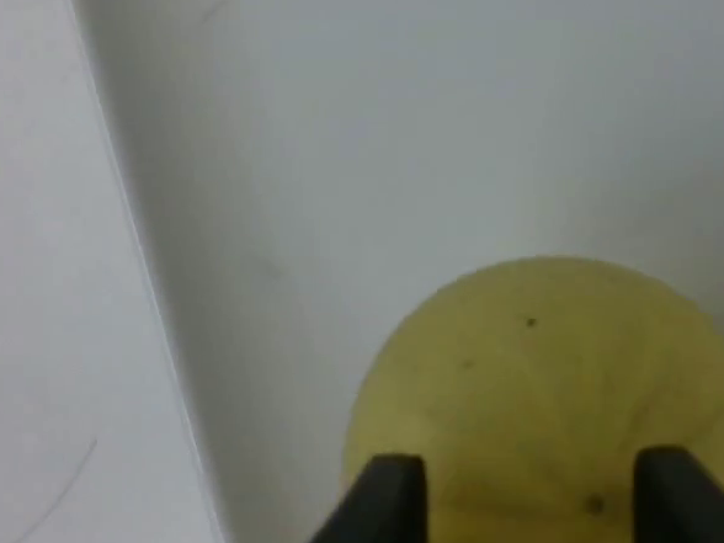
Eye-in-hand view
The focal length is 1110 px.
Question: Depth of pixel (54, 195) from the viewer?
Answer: 22.2 cm

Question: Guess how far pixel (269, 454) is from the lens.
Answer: 20.5 cm

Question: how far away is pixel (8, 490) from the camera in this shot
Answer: 23.2 cm

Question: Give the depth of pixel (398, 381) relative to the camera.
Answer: 12.7 cm

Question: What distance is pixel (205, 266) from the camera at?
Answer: 20.9 cm

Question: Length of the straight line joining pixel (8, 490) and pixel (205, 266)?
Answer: 6.4 cm

